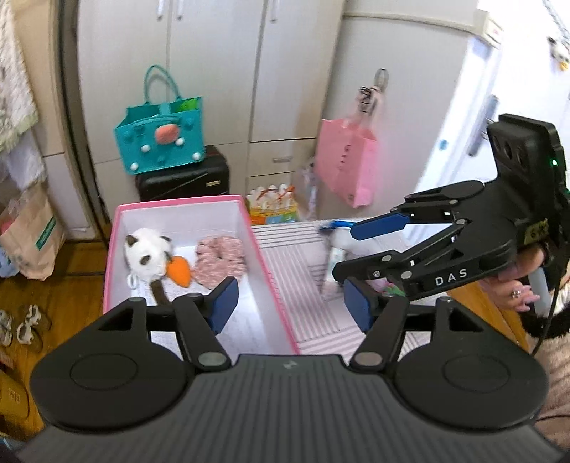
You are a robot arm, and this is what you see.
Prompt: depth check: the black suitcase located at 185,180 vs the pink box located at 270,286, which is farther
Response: the black suitcase

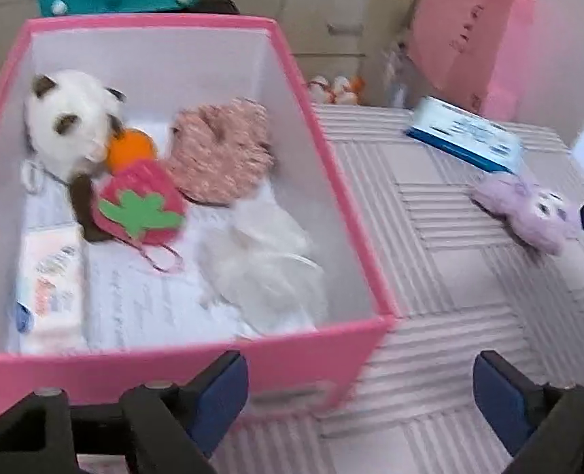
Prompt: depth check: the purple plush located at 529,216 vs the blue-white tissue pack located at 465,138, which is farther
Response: the blue-white tissue pack

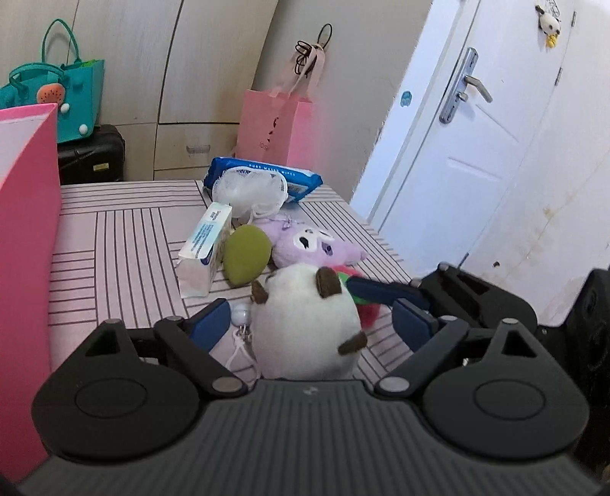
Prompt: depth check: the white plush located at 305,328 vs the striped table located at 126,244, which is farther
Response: the striped table

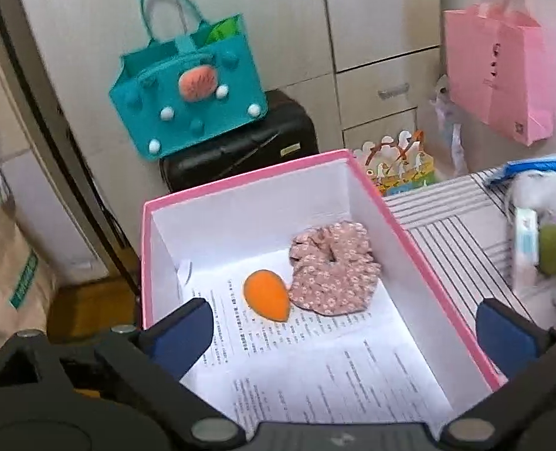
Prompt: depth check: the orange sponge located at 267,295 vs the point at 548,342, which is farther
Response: the orange sponge located at 267,295

